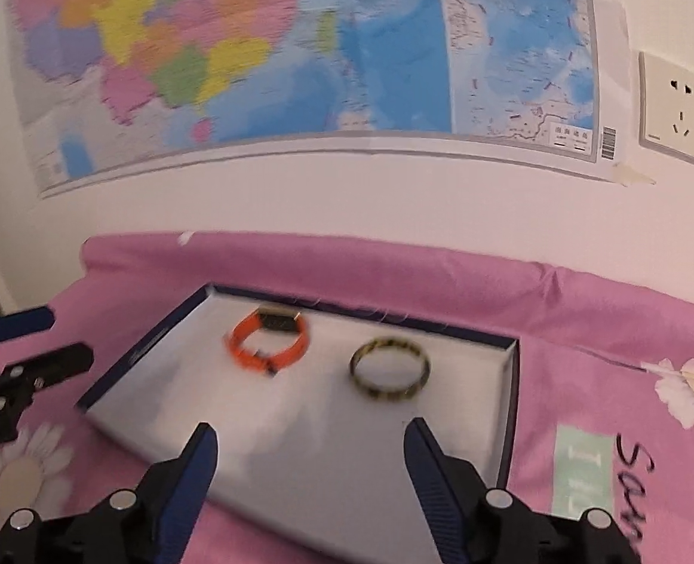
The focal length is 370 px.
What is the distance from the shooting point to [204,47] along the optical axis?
1.074ft

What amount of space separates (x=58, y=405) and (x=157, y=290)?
0.21 metres

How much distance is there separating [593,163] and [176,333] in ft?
1.39

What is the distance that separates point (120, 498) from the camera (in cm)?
5.8

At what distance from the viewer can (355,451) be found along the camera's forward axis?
0.707 feet

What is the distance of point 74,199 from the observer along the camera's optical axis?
21.22 inches

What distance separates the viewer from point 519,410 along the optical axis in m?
0.23

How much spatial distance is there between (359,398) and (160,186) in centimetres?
40.0

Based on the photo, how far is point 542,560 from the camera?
0.177 feet

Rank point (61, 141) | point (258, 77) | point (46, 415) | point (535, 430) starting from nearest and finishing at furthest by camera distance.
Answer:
point (535, 430) < point (46, 415) < point (258, 77) < point (61, 141)

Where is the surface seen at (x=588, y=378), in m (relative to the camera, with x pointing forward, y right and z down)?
(0.246, 0.201, 0.069)

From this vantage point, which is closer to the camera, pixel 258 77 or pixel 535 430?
pixel 535 430

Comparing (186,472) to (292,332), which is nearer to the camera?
(186,472)

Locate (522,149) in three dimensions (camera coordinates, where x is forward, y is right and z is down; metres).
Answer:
(0.287, 0.158, -0.122)

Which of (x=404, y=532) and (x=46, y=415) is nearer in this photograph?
(x=404, y=532)

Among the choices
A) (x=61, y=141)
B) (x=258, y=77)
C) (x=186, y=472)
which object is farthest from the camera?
(x=61, y=141)

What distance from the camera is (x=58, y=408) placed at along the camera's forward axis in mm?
252

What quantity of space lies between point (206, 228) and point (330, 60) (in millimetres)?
272

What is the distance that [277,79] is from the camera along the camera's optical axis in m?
0.33

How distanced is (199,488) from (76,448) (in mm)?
236

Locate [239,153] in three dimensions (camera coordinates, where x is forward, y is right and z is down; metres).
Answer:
(0.389, -0.118, -0.150)

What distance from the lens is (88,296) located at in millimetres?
443

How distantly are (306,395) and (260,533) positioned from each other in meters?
0.11
